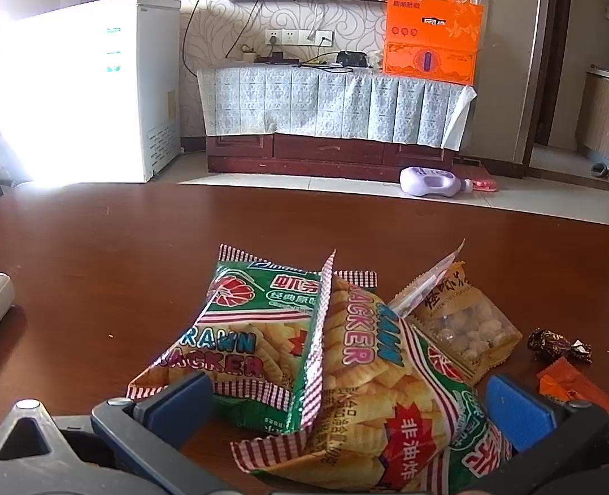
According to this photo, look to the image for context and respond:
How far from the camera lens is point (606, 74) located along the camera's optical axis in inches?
111.88

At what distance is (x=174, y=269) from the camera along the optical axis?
39.8 cm

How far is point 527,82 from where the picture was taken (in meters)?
2.16

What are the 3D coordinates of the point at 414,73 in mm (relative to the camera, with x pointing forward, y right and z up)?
(1875, 513, 853)

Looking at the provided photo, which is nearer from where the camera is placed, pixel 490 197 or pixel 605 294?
pixel 605 294

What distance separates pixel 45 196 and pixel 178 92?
1.99 meters

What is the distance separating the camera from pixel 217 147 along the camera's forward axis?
7.171 feet

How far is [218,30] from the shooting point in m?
2.30

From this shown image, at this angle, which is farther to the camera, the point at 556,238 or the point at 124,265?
the point at 556,238

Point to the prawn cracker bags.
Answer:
[352,376]

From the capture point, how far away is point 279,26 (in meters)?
2.25

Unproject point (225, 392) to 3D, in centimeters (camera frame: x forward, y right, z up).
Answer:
(22.6, -4.6, -8.1)

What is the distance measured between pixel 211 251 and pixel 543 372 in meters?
0.33

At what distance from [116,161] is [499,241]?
2.01 m

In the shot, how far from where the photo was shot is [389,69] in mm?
1899

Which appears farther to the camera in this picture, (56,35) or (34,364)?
(56,35)

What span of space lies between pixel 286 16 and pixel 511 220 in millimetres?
2191

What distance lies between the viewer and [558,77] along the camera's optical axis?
3.27 m
